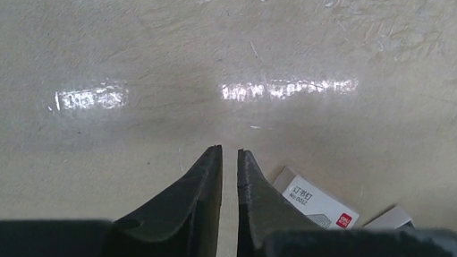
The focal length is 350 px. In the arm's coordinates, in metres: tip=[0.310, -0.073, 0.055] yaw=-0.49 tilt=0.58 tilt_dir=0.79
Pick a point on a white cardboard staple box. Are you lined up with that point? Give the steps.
White cardboard staple box: at (329, 213)
Where the gripper would land: (217, 120)
Offset right in the picture ≈ 0.064 m
Offset up in the picture ≈ -0.058 m
Picture right, in the arm's axes = (cos(yaw), sin(yaw)) = (cos(-0.49), sin(-0.49)) = (0.882, -0.471)
Picture up, in the arm's axes = (-sin(yaw), cos(yaw)) = (0.471, 0.882)
Move = offset right · picture right + offset up · picture up = 0.064 · (0.882, -0.471) + (-0.058) · (0.471, 0.882) = (0.029, -0.081) m
Goal = tip + move = (0.310, -0.073) + (0.029, -0.081) = (0.339, -0.154) m
Length of the move = √(0.029² + (-0.081)²) = 0.086 m
Lined up (within 0.02 m)? 0.086 ≥ 0.02, so no
